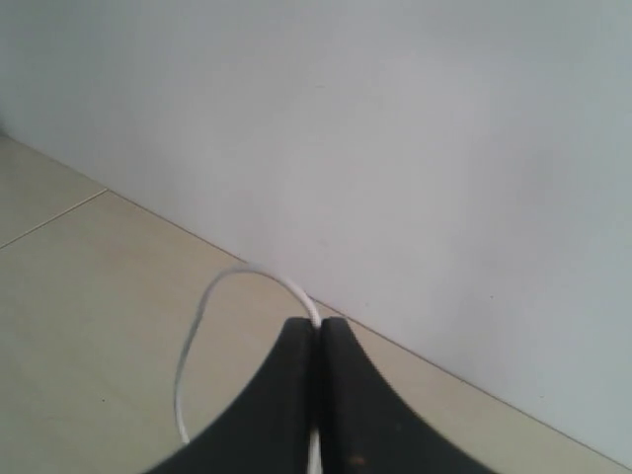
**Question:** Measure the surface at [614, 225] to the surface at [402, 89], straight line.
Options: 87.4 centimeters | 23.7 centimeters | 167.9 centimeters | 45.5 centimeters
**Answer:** 23.7 centimeters

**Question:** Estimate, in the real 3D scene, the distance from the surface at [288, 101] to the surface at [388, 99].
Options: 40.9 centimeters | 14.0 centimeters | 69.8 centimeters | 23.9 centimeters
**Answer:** 14.0 centimeters

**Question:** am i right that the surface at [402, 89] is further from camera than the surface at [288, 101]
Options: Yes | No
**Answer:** No

